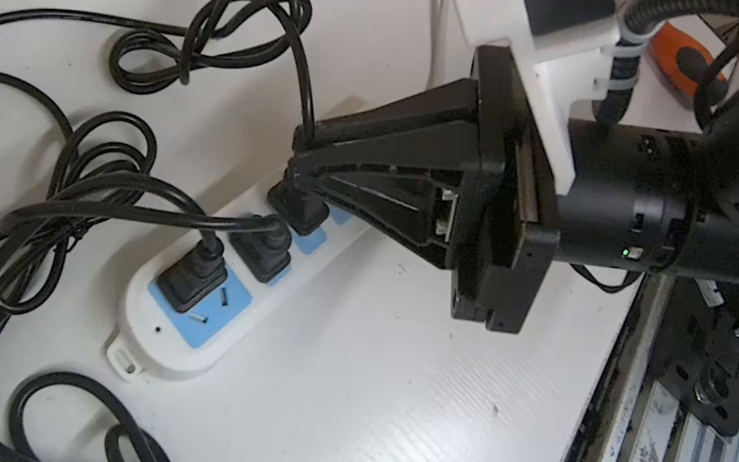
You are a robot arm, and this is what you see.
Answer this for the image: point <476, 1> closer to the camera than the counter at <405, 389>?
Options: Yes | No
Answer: Yes
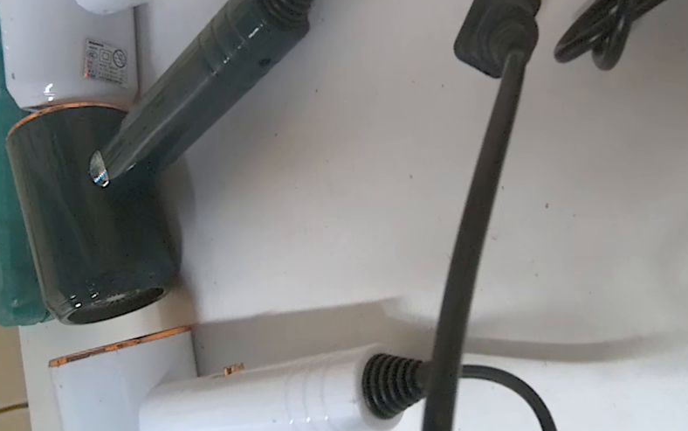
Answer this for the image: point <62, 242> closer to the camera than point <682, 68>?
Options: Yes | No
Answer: No
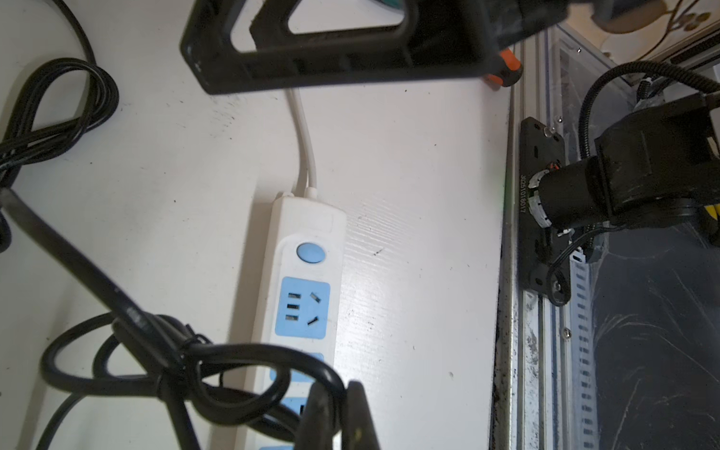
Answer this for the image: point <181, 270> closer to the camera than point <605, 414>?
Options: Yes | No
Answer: Yes
